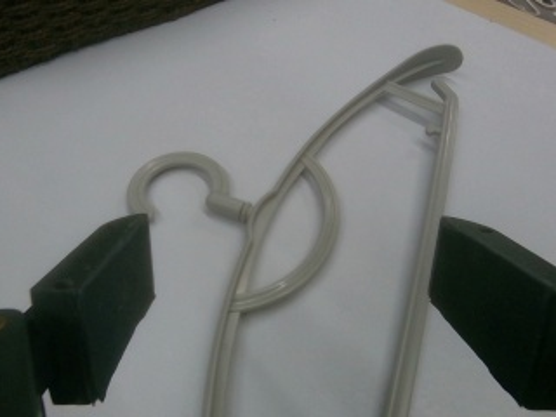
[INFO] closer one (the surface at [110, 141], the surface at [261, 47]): The surface at [110, 141]
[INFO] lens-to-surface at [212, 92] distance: 31 centimetres
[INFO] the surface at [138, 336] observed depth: 19 centimetres
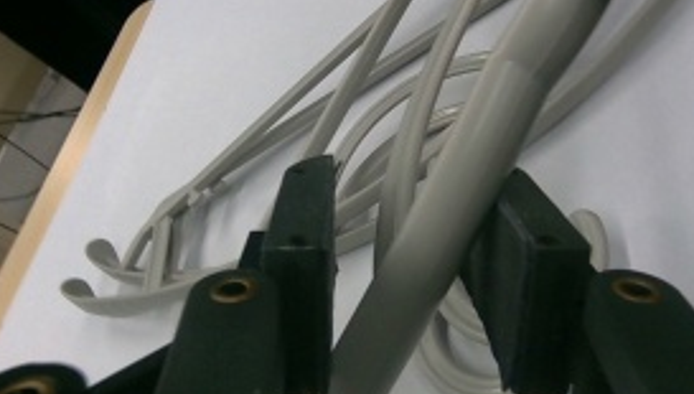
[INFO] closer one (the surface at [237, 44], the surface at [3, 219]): The surface at [237, 44]
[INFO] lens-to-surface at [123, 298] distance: 30 centimetres
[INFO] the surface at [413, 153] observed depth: 13 centimetres
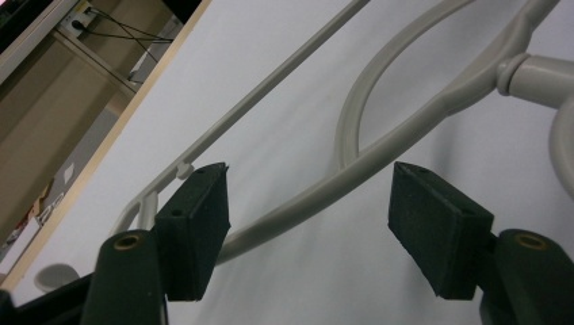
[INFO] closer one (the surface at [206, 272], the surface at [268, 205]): The surface at [206, 272]
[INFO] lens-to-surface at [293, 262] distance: 18 centimetres
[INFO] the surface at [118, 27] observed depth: 148 centimetres
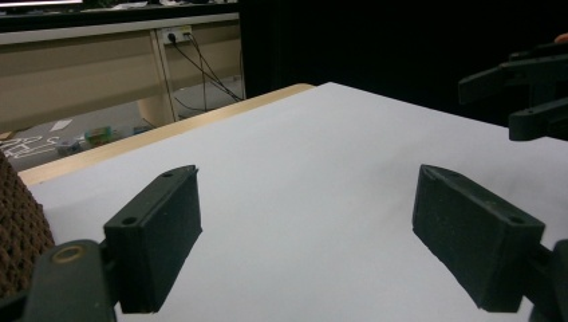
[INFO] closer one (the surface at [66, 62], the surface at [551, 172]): The surface at [551, 172]
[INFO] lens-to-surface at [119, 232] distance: 6 centimetres
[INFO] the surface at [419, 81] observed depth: 100 centimetres
